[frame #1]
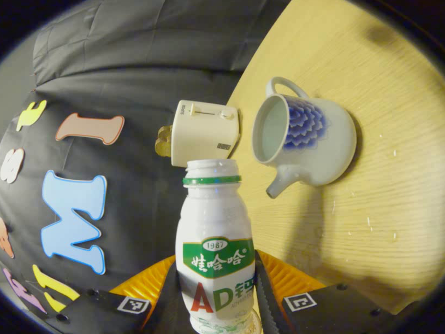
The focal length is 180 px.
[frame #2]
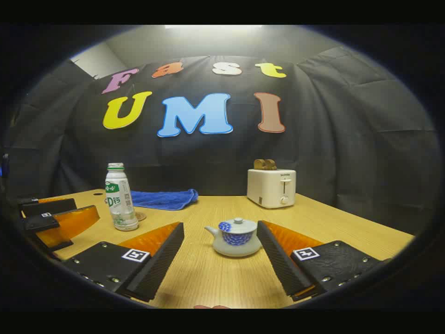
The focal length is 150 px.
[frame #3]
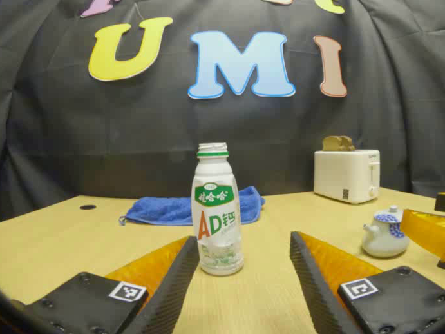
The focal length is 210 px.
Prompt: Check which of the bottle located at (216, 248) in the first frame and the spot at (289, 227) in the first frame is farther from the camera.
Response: spot at (289, 227) in the first frame

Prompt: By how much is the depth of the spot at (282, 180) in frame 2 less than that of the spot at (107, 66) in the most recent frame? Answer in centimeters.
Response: 10.4

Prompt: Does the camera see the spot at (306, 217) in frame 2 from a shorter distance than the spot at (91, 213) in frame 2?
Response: No

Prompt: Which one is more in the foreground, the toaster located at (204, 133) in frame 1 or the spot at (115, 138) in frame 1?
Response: toaster located at (204, 133) in frame 1

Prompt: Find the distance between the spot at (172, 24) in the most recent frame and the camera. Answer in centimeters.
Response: 58.4

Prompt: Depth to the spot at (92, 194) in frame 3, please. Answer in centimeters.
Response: 66.9

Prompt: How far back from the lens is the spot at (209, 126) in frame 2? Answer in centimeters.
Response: 74.7

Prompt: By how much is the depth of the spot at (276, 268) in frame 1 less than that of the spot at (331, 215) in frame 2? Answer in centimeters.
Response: 26.4

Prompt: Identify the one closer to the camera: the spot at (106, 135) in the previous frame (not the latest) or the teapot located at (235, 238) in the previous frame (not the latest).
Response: teapot located at (235, 238) in the previous frame (not the latest)

